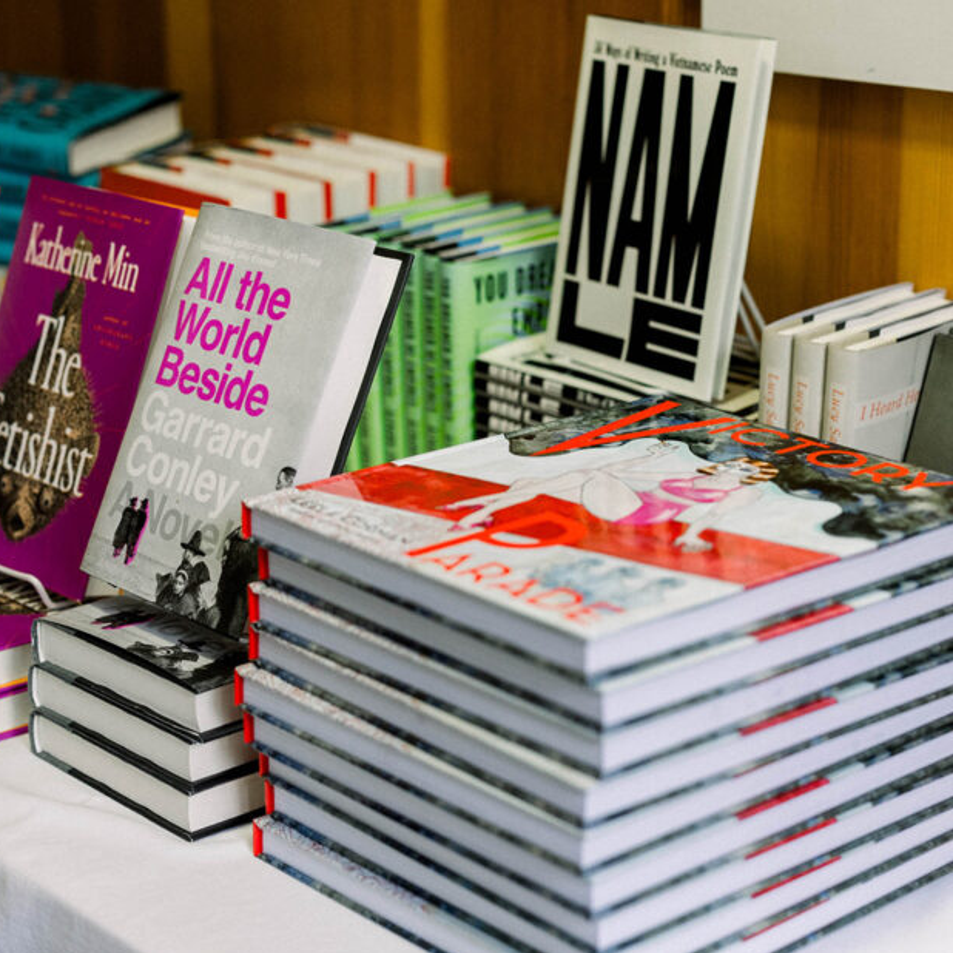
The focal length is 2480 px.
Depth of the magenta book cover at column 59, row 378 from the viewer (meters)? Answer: 1.47
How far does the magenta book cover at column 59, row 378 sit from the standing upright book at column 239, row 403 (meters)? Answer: 0.18
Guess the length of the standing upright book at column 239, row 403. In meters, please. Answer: 0.22
